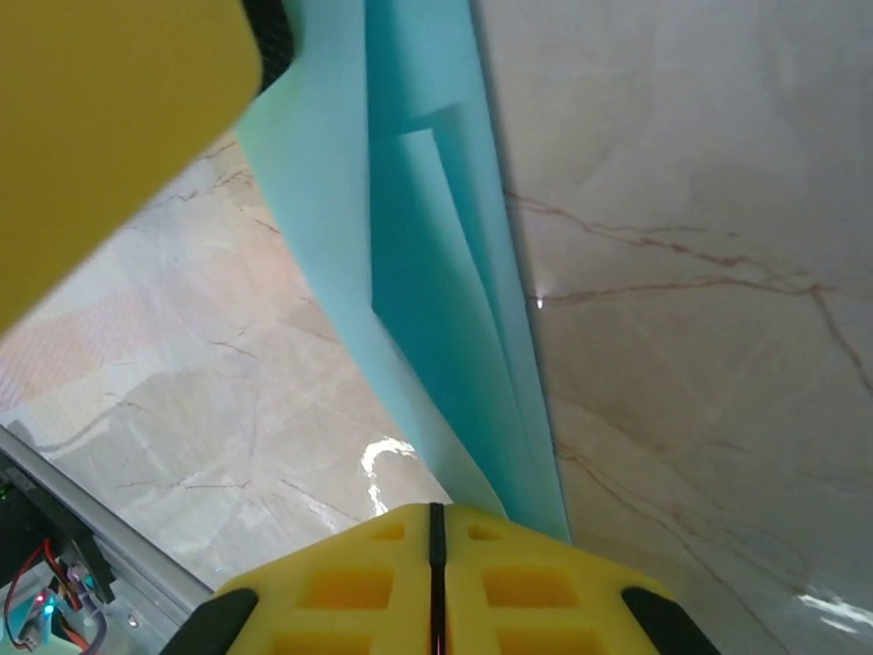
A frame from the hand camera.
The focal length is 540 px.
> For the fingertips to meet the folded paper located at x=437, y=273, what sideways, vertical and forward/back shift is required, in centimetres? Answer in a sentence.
The displacement from the fingertips to the folded paper located at x=437, y=273 in the end-effector frame is 0 cm to the left, 5 cm up and 0 cm forward.
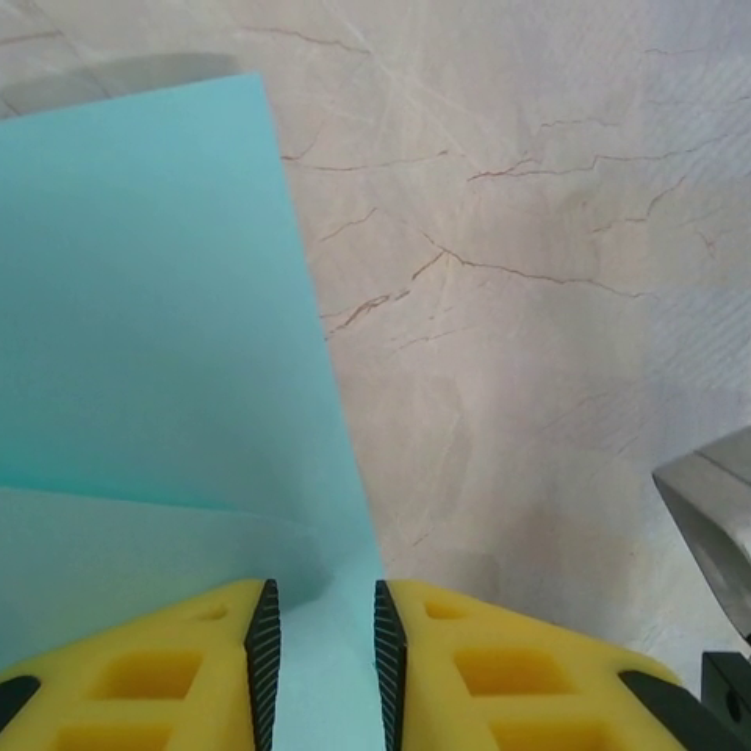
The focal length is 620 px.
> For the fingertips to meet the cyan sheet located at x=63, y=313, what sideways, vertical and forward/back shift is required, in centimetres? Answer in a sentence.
The displacement from the fingertips to the cyan sheet located at x=63, y=313 in the end-effector frame is 3 cm to the left, 5 cm up and 0 cm back.
